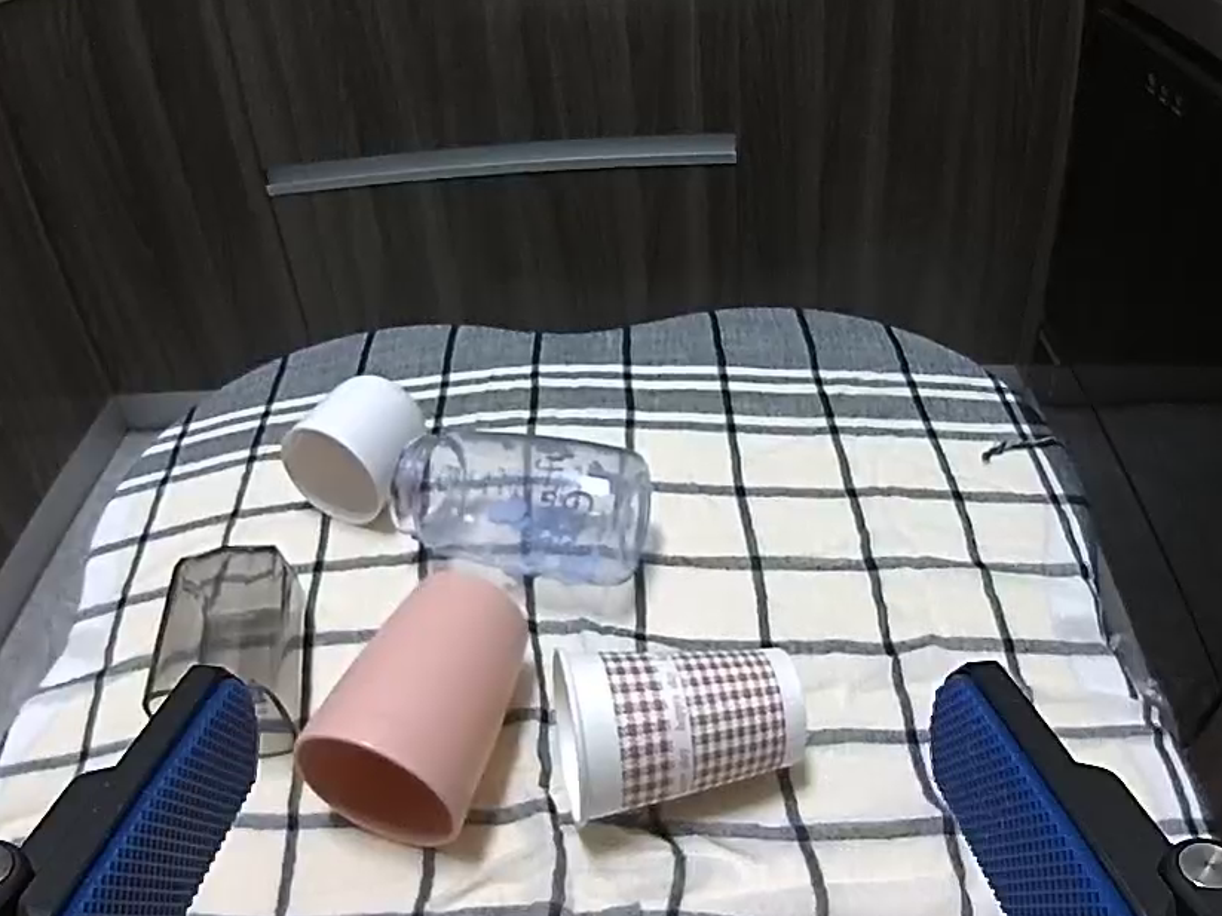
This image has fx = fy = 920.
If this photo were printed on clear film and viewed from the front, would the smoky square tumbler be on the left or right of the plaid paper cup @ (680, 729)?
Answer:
left
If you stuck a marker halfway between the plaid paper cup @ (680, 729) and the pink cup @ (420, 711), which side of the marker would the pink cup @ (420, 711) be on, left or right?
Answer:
left
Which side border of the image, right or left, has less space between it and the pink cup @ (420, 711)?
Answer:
left
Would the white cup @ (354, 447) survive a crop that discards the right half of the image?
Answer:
yes
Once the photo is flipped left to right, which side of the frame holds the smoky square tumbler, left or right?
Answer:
right
